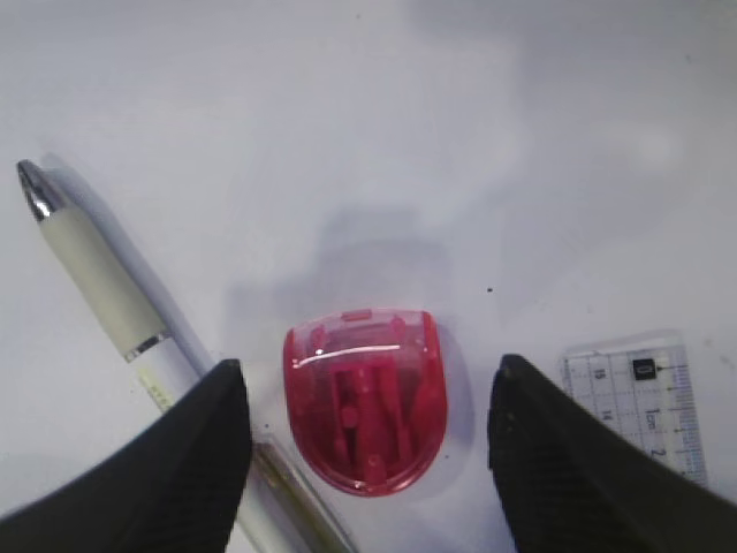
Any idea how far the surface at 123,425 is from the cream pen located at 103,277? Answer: 4.0 cm
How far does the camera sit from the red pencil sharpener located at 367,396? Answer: 13.1 cm
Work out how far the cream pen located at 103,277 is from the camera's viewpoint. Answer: 13.7 cm
